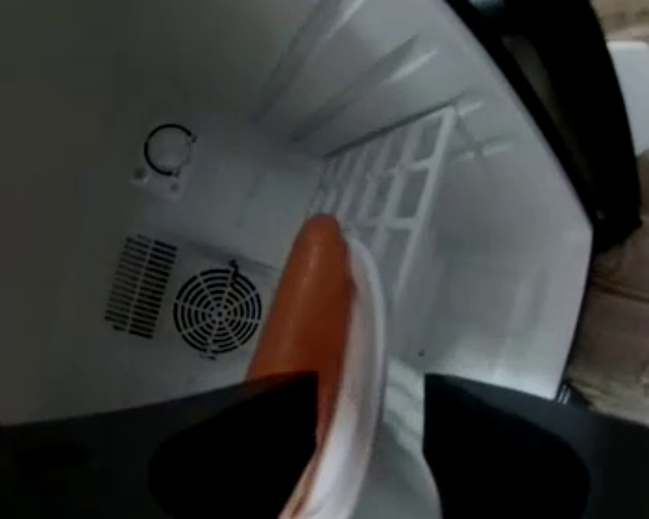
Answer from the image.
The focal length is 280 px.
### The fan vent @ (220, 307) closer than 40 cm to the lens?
Yes.

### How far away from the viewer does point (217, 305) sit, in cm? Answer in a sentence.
The camera is 25.9 cm from point (217, 305).

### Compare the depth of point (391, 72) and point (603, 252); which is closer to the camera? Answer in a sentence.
Point (391, 72) is closer to the camera.

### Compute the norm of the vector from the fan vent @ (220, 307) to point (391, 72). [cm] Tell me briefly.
About 23.7 cm.

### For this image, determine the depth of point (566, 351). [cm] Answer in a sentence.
Its depth is about 19.6 cm.

